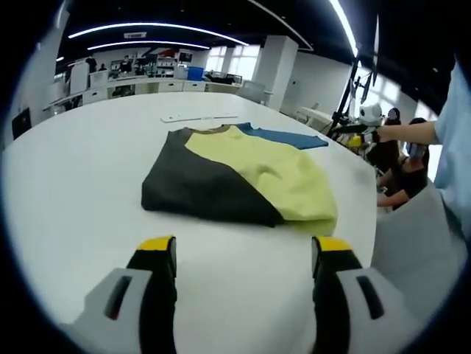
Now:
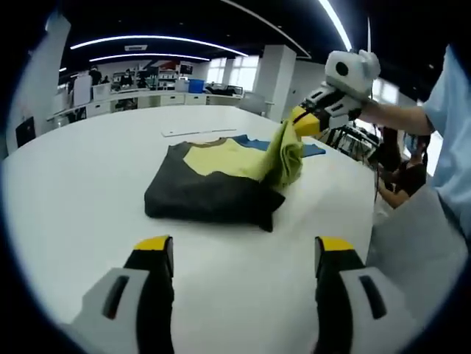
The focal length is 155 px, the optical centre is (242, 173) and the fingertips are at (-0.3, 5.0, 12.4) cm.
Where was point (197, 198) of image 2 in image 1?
[198, 188]
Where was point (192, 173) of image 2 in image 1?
[194, 160]
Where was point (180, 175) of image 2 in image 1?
[181, 162]
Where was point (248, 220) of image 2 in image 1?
[250, 215]
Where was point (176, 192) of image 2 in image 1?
[176, 182]
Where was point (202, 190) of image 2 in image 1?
[203, 180]
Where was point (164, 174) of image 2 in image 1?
[164, 161]
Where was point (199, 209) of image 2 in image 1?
[199, 200]
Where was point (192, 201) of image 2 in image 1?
[192, 192]
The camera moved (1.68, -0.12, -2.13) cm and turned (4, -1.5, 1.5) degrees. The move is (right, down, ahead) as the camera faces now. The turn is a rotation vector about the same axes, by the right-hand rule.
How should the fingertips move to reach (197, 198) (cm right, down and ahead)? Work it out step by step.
Same point in image 1: (198, 188)
Lens distortion: small
With the camera's turn undone = (198, 188) rotated by (-4, 1.5, -1.5) degrees = (203, 200)
Disparity in x = 203 − 197 = 6 px, too small to triangulate
Estimated depth ≈ 19.9 cm
Right of the camera ≈ -6.0 cm
Down from the camera ≈ 3.3 cm
Offset = (right, down, depth) − fingertips = (-6.0, 3.3, 19.9) − (-0.3, 5.0, 12.4) = (-5.7, -1.7, 7.5) cm
Between the fingers? no
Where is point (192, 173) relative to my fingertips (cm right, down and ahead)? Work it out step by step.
Same point in image 1: (194, 160)
Lens distortion: small
With the camera's turn undone = (194, 160) rotated by (-4, 1.5, -1.5) degrees = (198, 172)
Disparity in x = 198 − 192 = 6 px, too small to triangulate
Estimated depth ≈ 26.0 cm
Right of the camera ≈ -8.7 cm
Down from the camera ≈ 0.1 cm
Offset = (right, down, depth) − fingertips = (-8.7, 0.1, 26.0) − (-0.3, 5.0, 12.4) = (-8.4, -4.9, 13.6) cm
Between the fingers? no
